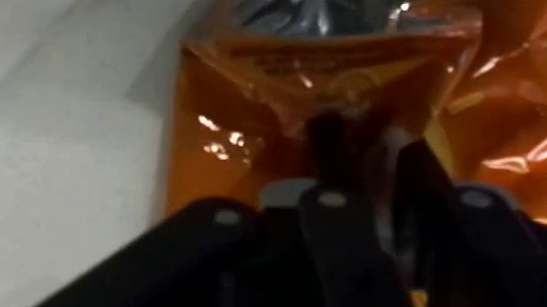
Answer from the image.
1. So how far away from us is the packet at pixel column 536, row 91 in this picture in centimetres? Use a full sentence.
In this image, the depth of the packet at pixel column 536, row 91 is roughly 16.7 cm.
2. How much depth separates the point at column 497, row 212 from the point at column 298, row 66 in centimetres? Use a full sentence.
Depth-wise, the point at column 298, row 66 exceeds the point at column 497, row 212 by 2.5 cm.
3. Guess how far the point at column 148, row 142 is from the lens. (Unit: centimetres) Use a full sentence.
The distance from the camera to the point at column 148, row 142 is 16.9 cm.
4. what depth is the point at column 124, row 120 at
(Unit: centimetres) Use a full sentence.
The z-distance from the camera to the point at column 124, row 120 is 16.7 cm.
5. How far is the point at column 497, row 212 to the point at column 400, row 136 in centimetres? Use a full sentence.
The point at column 497, row 212 and the point at column 400, row 136 are 3.4 cm apart.
6. What is the distance between the point at column 298, row 66 and the packet at pixel column 536, row 91, measured point to point in centimetres? Use a full sentence.
The point at column 298, row 66 and the packet at pixel column 536, row 91 are 5.5 cm apart.
7. Estimate the distance between the camera and the point at column 400, row 136. (Unit: centimetres) Use a full sentence.
The point at column 400, row 136 lies at roughly 15.7 cm from the camera.
